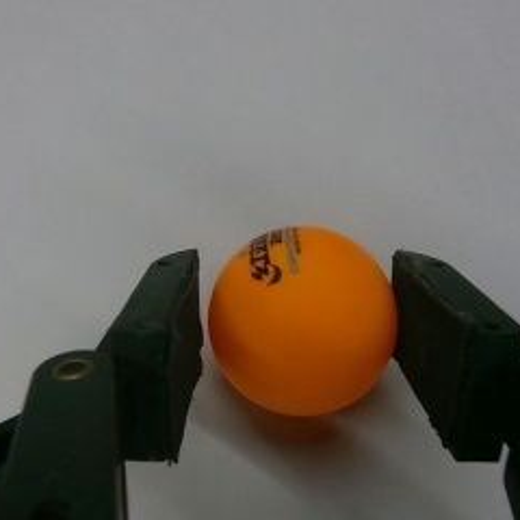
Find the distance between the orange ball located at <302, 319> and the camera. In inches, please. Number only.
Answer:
3.1
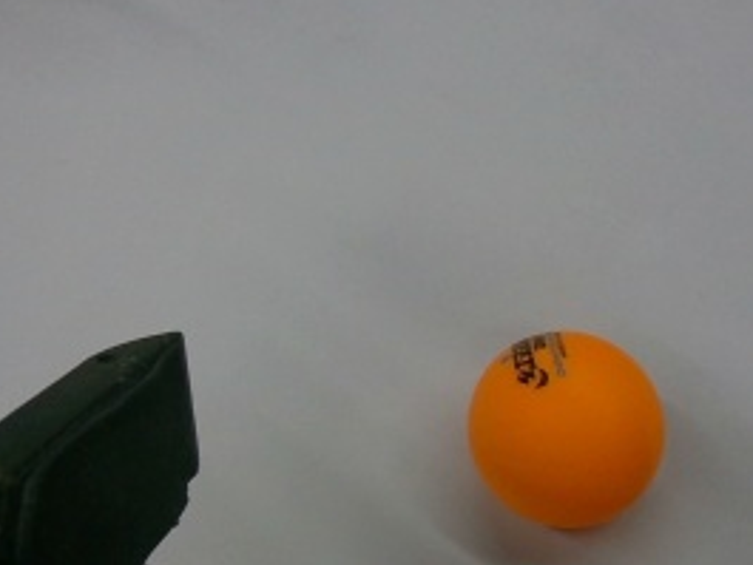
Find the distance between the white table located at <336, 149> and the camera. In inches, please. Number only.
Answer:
7.9
